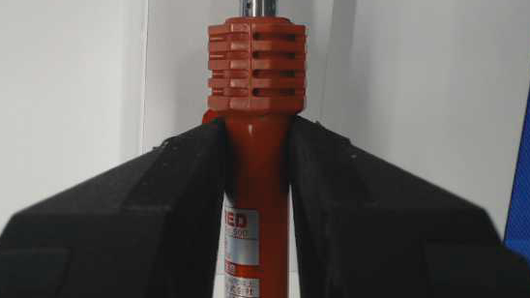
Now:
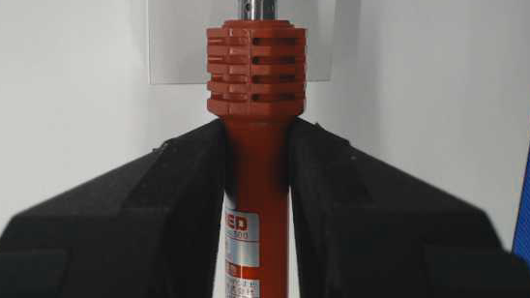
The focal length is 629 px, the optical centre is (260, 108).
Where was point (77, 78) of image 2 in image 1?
hidden
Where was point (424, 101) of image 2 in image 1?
hidden
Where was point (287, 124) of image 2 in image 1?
on the gripper
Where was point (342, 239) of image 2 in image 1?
on the gripper
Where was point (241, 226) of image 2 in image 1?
moved
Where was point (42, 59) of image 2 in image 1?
hidden
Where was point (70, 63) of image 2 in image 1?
hidden
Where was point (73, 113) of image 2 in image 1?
hidden
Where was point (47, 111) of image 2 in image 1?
hidden
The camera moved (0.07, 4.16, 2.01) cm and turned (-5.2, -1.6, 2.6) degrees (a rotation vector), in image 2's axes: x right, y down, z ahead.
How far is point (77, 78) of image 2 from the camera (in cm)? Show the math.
Same point in image 1: hidden, so can't triangulate
Estimated depth ~ 19.8 cm
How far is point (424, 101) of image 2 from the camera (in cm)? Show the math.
Same point in image 1: hidden, so can't triangulate
Estimated depth ~ 21.9 cm
